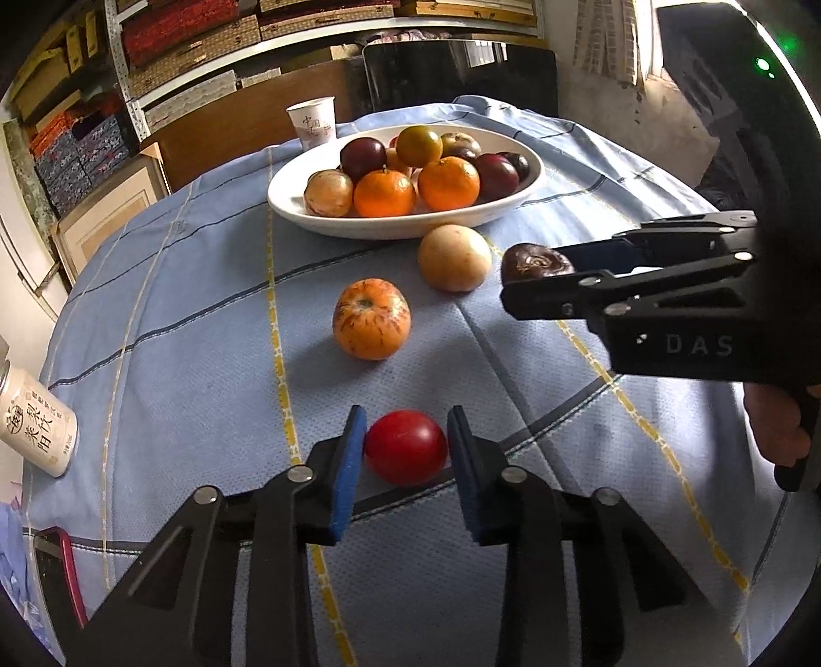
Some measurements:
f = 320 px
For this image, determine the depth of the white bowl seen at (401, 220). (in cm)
Looks like 18.3 cm.
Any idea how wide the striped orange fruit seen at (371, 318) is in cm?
Somewhere near 3.8 cm.
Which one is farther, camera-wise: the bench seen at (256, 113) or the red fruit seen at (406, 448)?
It's the bench.
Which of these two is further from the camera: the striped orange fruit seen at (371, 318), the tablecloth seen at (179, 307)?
I think the tablecloth.
